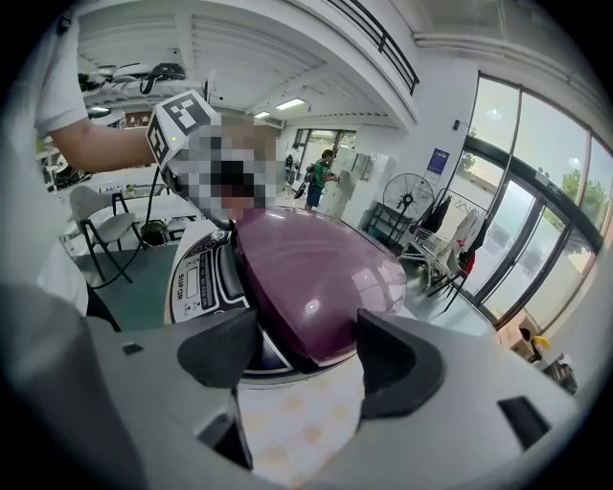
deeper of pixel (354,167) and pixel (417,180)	pixel (354,167)
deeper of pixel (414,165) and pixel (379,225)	pixel (379,225)
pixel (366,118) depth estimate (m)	2.8
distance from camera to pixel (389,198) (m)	2.8
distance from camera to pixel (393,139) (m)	2.5
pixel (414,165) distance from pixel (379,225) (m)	1.5
